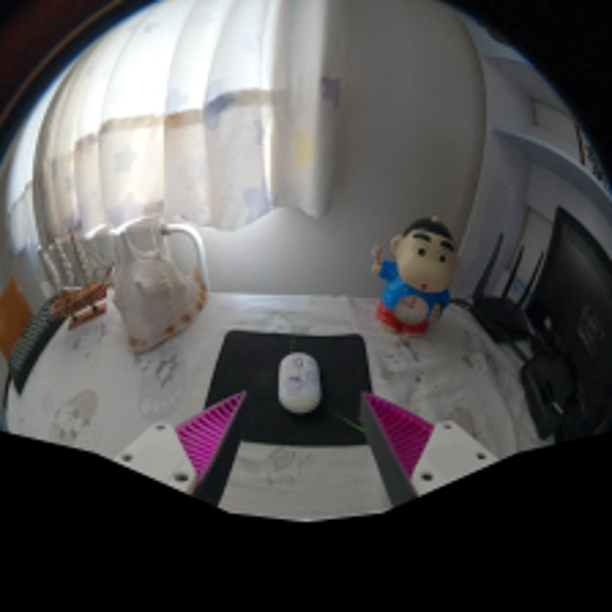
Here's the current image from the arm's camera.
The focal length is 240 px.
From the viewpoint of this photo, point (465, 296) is 78 cm away.
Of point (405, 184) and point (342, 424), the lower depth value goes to point (342, 424).
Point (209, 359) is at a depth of 37 cm.
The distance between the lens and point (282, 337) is 42 cm.
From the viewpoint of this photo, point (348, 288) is 82 cm away.
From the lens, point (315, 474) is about 25 cm away.
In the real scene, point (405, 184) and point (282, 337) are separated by 56 cm, point to point.
